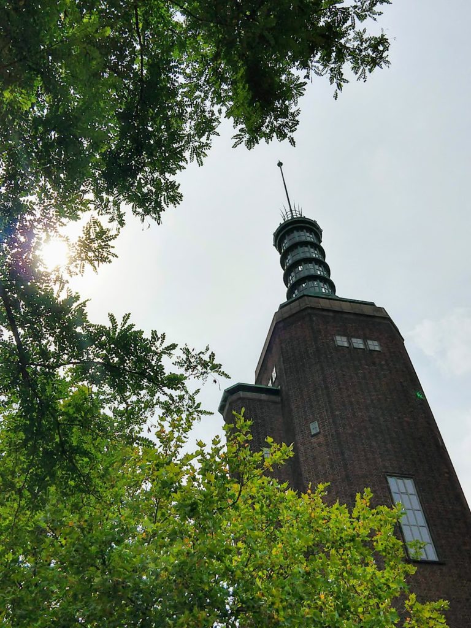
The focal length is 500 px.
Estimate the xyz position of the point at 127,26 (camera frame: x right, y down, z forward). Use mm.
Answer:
(-1199, -3202, 5605)

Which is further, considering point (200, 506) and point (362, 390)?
point (362, 390)

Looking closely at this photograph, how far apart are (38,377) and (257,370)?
25.5 meters

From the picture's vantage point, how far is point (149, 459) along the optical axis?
8547mm

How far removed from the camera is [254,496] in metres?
11.3

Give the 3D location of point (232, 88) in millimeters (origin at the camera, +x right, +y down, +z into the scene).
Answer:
(-42, -2828, 6312)

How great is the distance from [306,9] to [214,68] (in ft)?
5.26

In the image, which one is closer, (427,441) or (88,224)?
(88,224)

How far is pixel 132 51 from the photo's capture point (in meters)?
5.92

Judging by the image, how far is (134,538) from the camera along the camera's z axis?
912 cm

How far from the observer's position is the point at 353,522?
38.0 feet

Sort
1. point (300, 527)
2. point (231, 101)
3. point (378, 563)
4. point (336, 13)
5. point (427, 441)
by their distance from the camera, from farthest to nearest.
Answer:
point (427, 441), point (378, 563), point (300, 527), point (231, 101), point (336, 13)

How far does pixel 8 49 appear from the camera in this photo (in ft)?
15.7

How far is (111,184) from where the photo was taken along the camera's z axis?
7191 mm

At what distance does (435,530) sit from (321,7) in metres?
19.7

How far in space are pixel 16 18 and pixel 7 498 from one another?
7942 mm

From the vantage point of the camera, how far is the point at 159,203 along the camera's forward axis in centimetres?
755

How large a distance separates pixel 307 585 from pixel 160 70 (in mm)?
8287

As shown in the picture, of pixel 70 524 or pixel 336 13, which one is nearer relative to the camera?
pixel 336 13

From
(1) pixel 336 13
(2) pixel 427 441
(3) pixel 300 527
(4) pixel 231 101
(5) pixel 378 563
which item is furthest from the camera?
(2) pixel 427 441

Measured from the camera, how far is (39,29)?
184 inches

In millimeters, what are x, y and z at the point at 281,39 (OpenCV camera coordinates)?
(462, -2775, 5086)

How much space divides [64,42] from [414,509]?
20.6 metres
